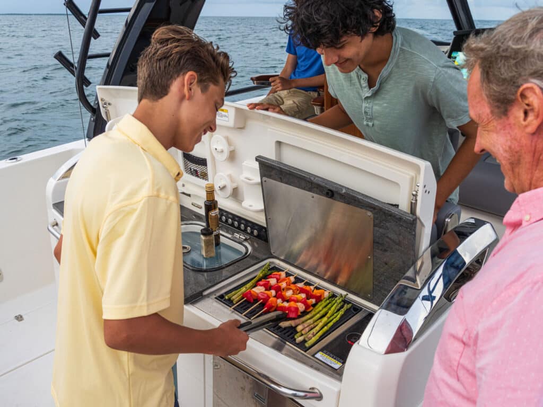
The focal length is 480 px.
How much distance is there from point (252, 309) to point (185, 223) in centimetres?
71

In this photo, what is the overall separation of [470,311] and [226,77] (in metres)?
0.86

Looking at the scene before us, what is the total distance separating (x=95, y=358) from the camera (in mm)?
1180

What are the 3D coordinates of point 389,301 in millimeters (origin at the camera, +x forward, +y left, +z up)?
(1287, -316, -262)

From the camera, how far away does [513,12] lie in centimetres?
79

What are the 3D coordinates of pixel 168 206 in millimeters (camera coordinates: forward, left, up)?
(1014, 218, -6)

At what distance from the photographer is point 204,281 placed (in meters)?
1.79

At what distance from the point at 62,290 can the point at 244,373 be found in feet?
2.07

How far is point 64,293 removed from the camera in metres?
1.21

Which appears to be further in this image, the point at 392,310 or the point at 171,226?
the point at 392,310

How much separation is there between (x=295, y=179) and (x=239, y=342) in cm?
57

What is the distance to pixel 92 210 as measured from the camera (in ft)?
3.32

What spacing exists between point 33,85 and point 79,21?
2800cm

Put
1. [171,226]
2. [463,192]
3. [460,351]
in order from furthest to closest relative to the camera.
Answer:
1. [463,192]
2. [171,226]
3. [460,351]

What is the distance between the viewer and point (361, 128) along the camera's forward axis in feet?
6.13

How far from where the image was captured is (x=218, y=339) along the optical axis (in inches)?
50.4

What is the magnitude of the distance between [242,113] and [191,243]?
631 millimetres

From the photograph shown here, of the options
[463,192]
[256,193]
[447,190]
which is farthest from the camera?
[463,192]

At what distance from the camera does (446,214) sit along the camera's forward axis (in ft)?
5.41

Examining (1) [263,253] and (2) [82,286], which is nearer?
(2) [82,286]

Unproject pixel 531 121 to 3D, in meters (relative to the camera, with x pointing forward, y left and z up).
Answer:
(0.69, -0.38, 0.12)

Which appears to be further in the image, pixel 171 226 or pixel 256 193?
pixel 256 193

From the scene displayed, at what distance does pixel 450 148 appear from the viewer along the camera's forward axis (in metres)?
1.79
